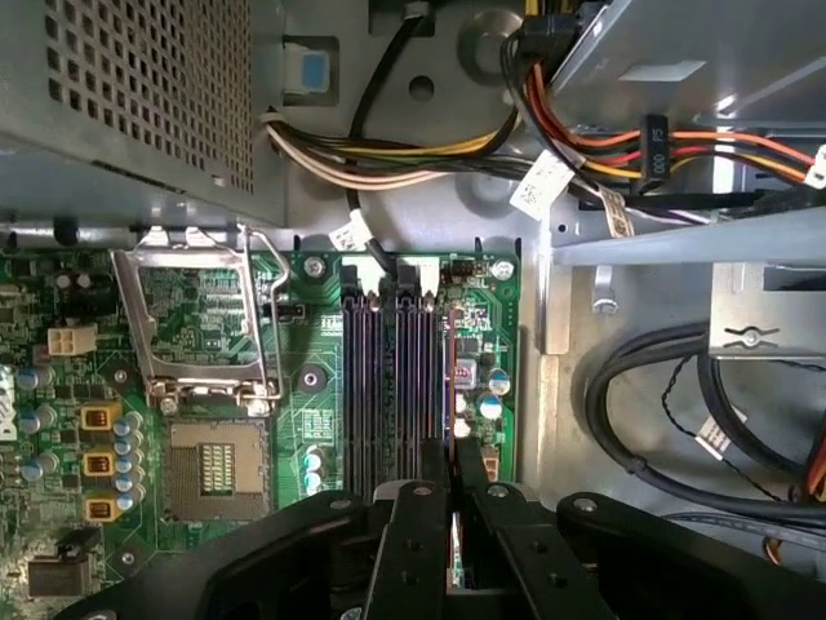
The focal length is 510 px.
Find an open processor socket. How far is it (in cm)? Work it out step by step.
Location: (213, 466)
Endpoints: (164, 472), (265, 469)
Apparent size = sqrt((265 - 164)**2 + (472 - 469)**2) = 101 px
Real size ~ 4.0 cm
Distance = focal length * real size / apparent size = 510 * 4.0 / 101 = 20.2 cm
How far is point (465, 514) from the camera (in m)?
0.128
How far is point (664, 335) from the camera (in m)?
0.203
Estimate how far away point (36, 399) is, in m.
0.199
